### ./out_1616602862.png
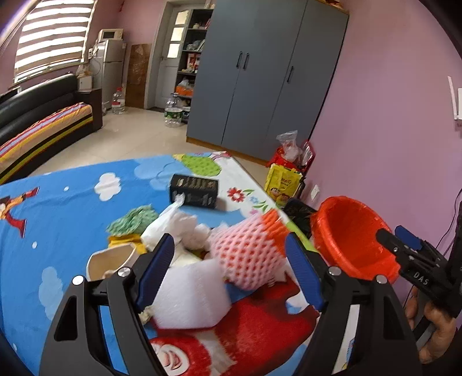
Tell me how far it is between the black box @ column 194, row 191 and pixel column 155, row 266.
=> 21.7 centimeters
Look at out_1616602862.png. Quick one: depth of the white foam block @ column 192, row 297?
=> 12.2 centimeters
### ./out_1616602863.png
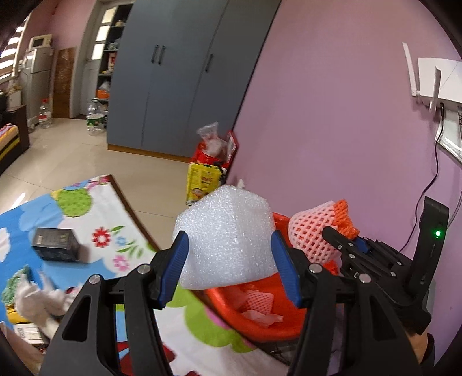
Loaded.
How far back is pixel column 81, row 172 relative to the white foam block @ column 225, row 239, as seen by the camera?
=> 100.1 centimeters
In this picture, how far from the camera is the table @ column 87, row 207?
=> 26.9 centimeters
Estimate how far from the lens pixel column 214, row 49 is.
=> 109.2 centimeters
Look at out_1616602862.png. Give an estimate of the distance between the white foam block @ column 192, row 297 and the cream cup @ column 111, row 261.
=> 8.2 centimeters
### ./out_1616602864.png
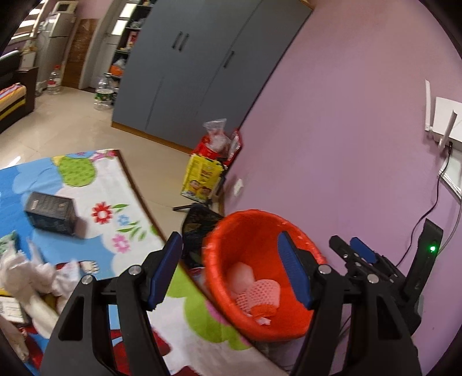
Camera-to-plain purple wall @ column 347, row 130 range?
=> 43.2 centimeters
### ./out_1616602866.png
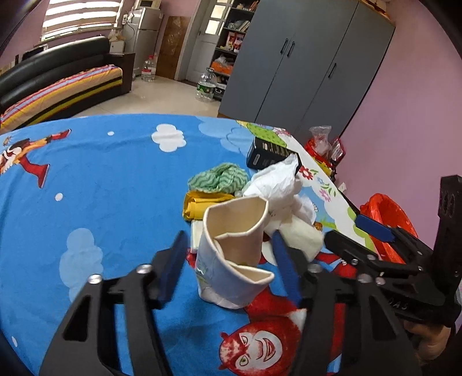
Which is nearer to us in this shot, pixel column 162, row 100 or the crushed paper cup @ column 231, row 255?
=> the crushed paper cup @ column 231, row 255
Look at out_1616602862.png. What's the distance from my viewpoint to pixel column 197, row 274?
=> 13.3 centimeters
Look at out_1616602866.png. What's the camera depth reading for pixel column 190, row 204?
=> 17.1 centimeters
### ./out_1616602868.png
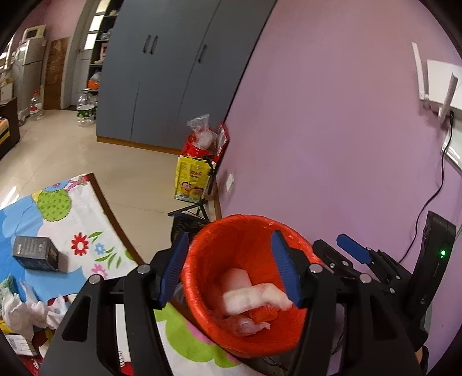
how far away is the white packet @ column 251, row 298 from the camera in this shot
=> 33.4 centimeters
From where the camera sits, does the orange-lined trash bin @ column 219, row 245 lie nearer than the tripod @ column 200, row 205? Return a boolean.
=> true
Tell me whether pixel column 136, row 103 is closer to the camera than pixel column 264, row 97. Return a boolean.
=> false
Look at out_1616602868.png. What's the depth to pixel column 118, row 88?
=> 109.4 centimeters
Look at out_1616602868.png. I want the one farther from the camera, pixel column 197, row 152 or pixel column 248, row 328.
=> pixel column 197, row 152
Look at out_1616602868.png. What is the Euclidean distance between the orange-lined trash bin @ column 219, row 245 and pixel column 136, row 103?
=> 145.6 centimeters
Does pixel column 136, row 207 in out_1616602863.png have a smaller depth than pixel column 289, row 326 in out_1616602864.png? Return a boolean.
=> false
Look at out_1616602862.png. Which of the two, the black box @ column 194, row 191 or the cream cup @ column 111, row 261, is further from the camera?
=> the black box
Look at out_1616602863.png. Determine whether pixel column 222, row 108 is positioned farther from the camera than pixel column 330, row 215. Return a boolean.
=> true
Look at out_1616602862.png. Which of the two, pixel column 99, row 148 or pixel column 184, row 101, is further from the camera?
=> pixel column 184, row 101
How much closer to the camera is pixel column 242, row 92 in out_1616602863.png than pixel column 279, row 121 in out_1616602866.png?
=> 22.1 centimeters
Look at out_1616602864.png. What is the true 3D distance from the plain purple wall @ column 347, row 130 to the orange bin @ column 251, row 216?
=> 39.7 centimeters
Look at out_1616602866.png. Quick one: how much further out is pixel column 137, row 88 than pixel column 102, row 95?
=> 55.9 centimeters
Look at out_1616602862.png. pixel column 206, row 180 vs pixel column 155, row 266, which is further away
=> pixel column 206, row 180
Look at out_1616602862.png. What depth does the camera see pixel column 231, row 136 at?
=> 171.5 centimeters
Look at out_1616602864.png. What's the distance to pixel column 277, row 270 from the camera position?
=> 41.1 centimeters
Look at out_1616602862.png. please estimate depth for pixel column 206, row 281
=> 13.8 centimeters
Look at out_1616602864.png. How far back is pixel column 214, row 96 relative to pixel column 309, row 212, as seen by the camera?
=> 84.9 centimeters
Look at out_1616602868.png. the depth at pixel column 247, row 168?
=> 88.4 centimeters
